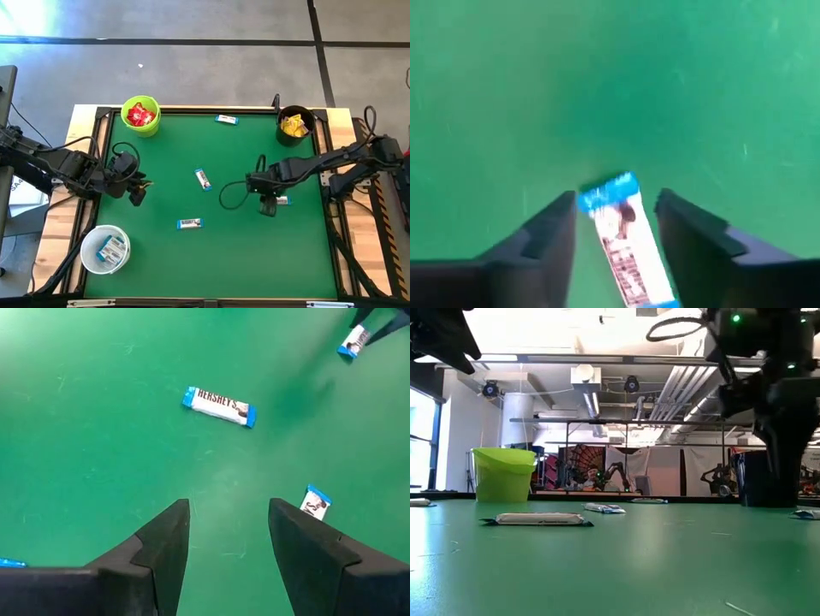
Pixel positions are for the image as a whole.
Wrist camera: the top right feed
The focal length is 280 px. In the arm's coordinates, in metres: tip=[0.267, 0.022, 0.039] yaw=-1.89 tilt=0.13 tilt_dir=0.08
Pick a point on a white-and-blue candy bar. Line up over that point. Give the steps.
White-and-blue candy bar: at (623, 248)
Where the gripper would land: (617, 167)
Offset right in the image ≈ 0.005 m
Offset up in the image ≈ -0.049 m
Image right, in the arm's axes = (cos(yaw), sin(yaw)) = (cos(-1.89), sin(-1.89)) = (-0.314, -0.949)
Image up, in the arm's axes = (-sin(yaw), cos(yaw)) = (0.949, -0.314)
Move = offset right * image right + offset up * image up = 0.005 * (-0.314, -0.949) + (-0.049) * (0.949, -0.314) = (-0.048, 0.011) m
Goal = tip + move = (0.267, 0.022) + (-0.048, 0.011) = (0.219, 0.033) m
Length of the move = sqrt((-0.048)^2 + 0.011^2) = 0.049 m
Lined up before moving (within 0.02 m)? 0.049 >= 0.02, so no
